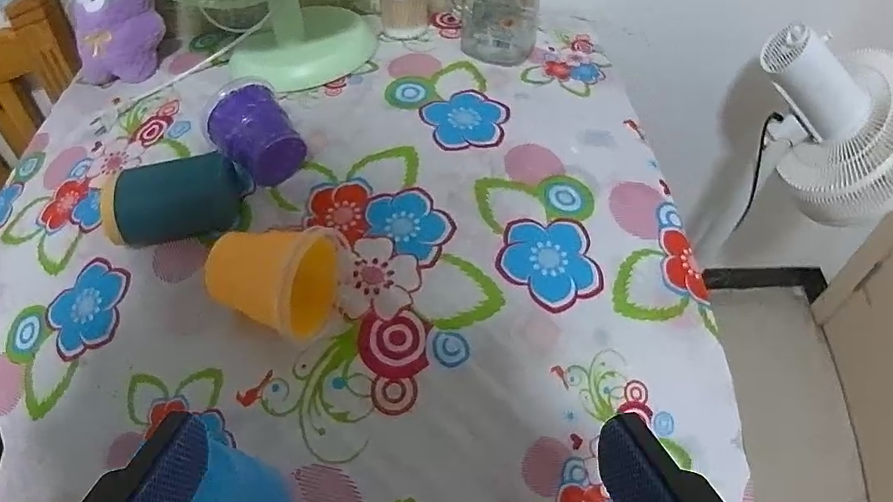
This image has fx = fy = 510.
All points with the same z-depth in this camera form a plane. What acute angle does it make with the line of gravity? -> Roughly 53 degrees.
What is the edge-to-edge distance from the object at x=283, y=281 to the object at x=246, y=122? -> Roughly 0.085 metres.
